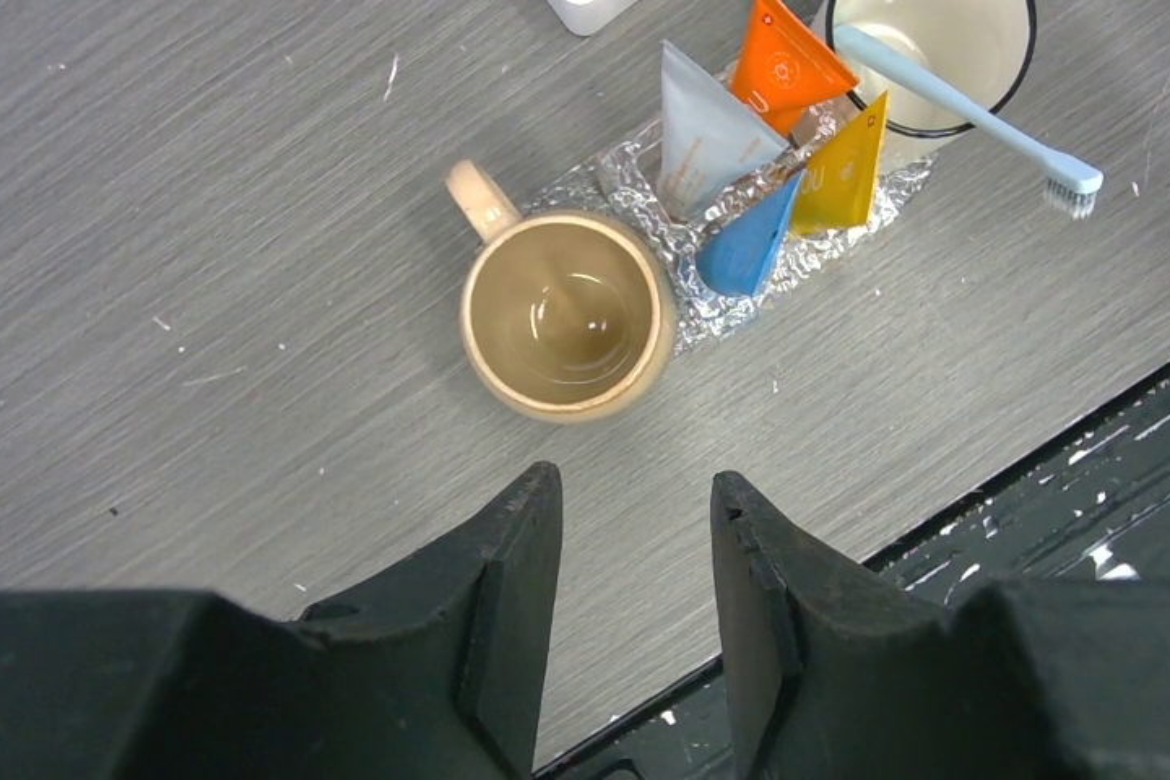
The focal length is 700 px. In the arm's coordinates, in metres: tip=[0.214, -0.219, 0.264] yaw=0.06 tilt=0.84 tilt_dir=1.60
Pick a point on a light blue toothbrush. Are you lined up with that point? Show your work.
Light blue toothbrush: pixel (1073, 179)
Going straight down, the gripper lands at: (624, 411)
Gap right in the image ≈ 0.156 m
Gap up in the image ≈ 0.090 m
Image right, in the arm's axes = (cos(yaw), sin(yaw)) = (cos(0.06), sin(0.06)) = (0.998, 0.060)
Image up, in the arm's axes = (-sin(yaw), cos(yaw)) = (-0.060, 0.998)
Move = gap right × image right + gap up × image up = 0.156 × (0.998, 0.060) + 0.090 × (-0.060, 0.998) = (0.150, 0.099) m
New position = tip + move = (0.214, -0.219) + (0.150, 0.099) = (0.364, -0.120) m
Distance to move = √(0.150² + 0.099²) = 0.180 m
Lined up (within 0.02 m)? 0.180 ≥ 0.02, so no
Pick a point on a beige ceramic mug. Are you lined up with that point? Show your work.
Beige ceramic mug: pixel (566, 312)
Going straight down, the gripper lands at: (624, 411)
Gap right in the image ≈ -0.032 m
Gap up in the image ≈ 0.055 m
Image right, in the arm's axes = (cos(yaw), sin(yaw)) = (cos(0.06), sin(0.06)) = (0.998, 0.060)
Image up, in the arm's axes = (-sin(yaw), cos(yaw)) = (-0.060, 0.998)
Move = gap right × image right + gap up × image up = -0.032 × (0.998, 0.060) + 0.055 × (-0.060, 0.998) = (-0.035, 0.053) m
New position = tip + move = (0.214, -0.219) + (-0.035, 0.053) = (0.179, -0.166) m
Distance to move = √((-0.035)² + 0.053²) = 0.064 m
Lined up (within 0.02 m)? 0.064 ≥ 0.02, so no
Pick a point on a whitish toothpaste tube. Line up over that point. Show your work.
Whitish toothpaste tube: pixel (723, 142)
Going straight down, the gripper lands at: (624, 411)
Gap right in the image ≈ 0.032 m
Gap up in the image ≈ 0.101 m
Image right, in the arm's axes = (cos(yaw), sin(yaw)) = (cos(0.06), sin(0.06)) = (0.998, 0.060)
Image up, in the arm's axes = (-sin(yaw), cos(yaw)) = (-0.060, 0.998)
Move = gap right × image right + gap up × image up = 0.032 × (0.998, 0.060) + 0.101 × (-0.060, 0.998) = (0.026, 0.103) m
New position = tip + move = (0.214, -0.219) + (0.026, 0.103) = (0.240, -0.116) m
Distance to move = √(0.026² + 0.103²) = 0.106 m
Lined up already (within 0.02 m)? 0.106 ≥ 0.02, so no
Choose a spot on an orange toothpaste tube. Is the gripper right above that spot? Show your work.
Orange toothpaste tube: pixel (795, 73)
Going straight down, the gripper lands at: (624, 411)
Gap right in the image ≈ 0.061 m
Gap up in the image ≈ 0.131 m
Image right, in the arm's axes = (cos(yaw), sin(yaw)) = (cos(0.06), sin(0.06)) = (0.998, 0.060)
Image up, in the arm's axes = (-sin(yaw), cos(yaw)) = (-0.060, 0.998)
Move = gap right × image right + gap up × image up = 0.061 × (0.998, 0.060) + 0.131 × (-0.060, 0.998) = (0.053, 0.134) m
New position = tip + move = (0.214, -0.219) + (0.053, 0.134) = (0.267, -0.085) m
Distance to move = √(0.053² + 0.134²) = 0.144 m
Lined up (within 0.02 m)? 0.144 ≥ 0.02, so no
